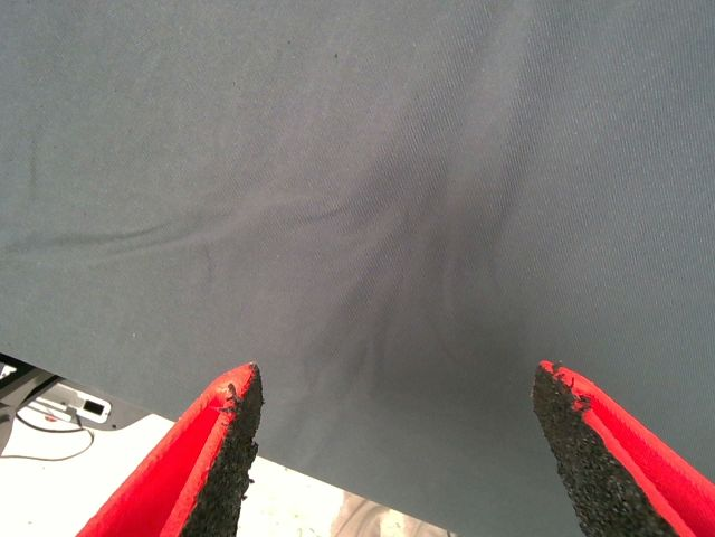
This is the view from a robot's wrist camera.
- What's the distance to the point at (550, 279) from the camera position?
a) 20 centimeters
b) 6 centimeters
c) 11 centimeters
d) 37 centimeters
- a)
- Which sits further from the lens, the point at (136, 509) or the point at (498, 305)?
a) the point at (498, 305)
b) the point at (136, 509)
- a)
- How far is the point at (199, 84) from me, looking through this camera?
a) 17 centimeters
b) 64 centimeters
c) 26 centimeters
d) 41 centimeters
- a)
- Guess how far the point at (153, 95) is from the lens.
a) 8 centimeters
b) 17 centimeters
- b)
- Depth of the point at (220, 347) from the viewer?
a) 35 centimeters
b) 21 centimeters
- b)
